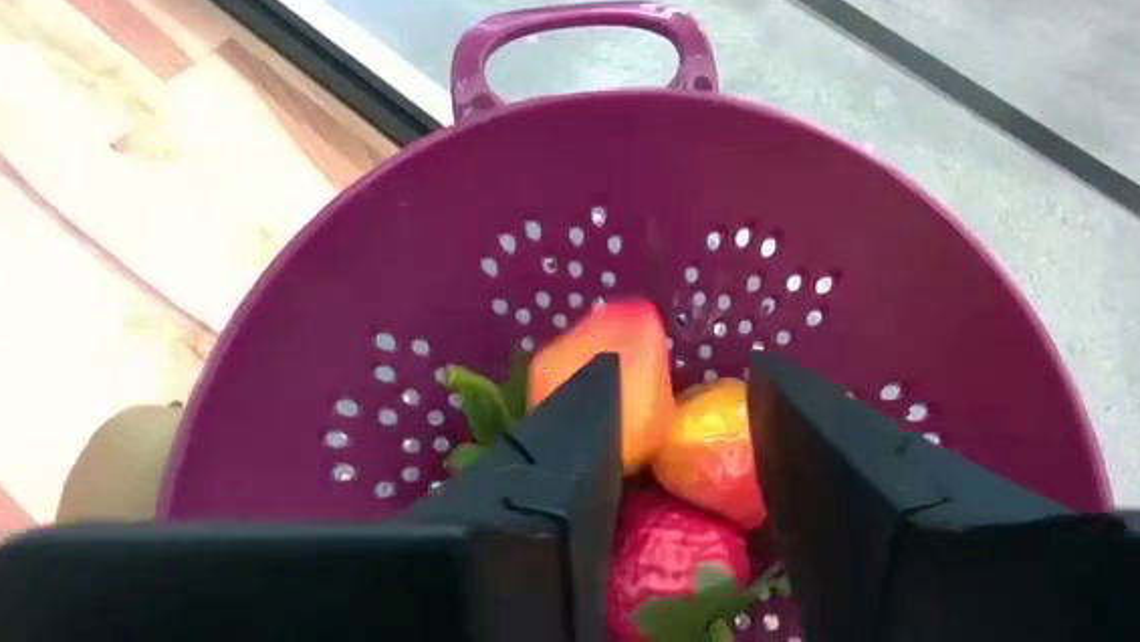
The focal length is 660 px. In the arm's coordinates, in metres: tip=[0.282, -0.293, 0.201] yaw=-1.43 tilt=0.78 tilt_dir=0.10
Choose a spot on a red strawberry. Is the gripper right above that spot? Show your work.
Red strawberry: pixel (670, 552)
Spot straight below the gripper: (679, 429)
Offset right in the image ≈ -0.003 m
Offset up in the image ≈ -0.025 m
Image right, in the arm's axes = (cos(yaw), sin(yaw)) = (cos(-1.43), sin(-1.43)) = (0.140, -0.990)
Image up, in the arm's axes = (-sin(yaw), cos(yaw)) = (0.990, 0.140)
Move = offset right * image right + offset up * image up = -0.003 * (0.140, -0.990) + (-0.025) * (0.990, 0.140) = (-0.025, -0.001) m
New position = tip + move = (0.282, -0.293) + (-0.025, -0.001) = (0.257, -0.294) m
Distance to move = sqrt((-0.025)^2 + (-0.001)^2) = 0.025 m
Lined up (within 0.02 m)? 0.025 >= 0.02, so no
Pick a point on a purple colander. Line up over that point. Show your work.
Purple colander: pixel (963, 319)
Spot straight below the gripper: (679, 429)
Offset right in the image ≈ 0.055 m
Offset up in the image ≈ 0.017 m
Image right, in the arm's axes = (cos(yaw), sin(yaw)) = (cos(-1.43), sin(-1.43)) = (0.140, -0.990)
Image up, in the arm's axes = (-sin(yaw), cos(yaw)) = (0.990, 0.140)
Move = offset right * image right + offset up * image up = 0.055 * (0.140, -0.990) + 0.017 * (0.990, 0.140) = (0.025, -0.052) m
New position = tip + move = (0.282, -0.293) + (0.025, -0.052) = (0.307, -0.345) m
Distance to move = sqrt(0.025^2 + (-0.052)^2) = 0.058 m
Lined up before the move (within 0.02 m)? 0.058 >= 0.02, so no
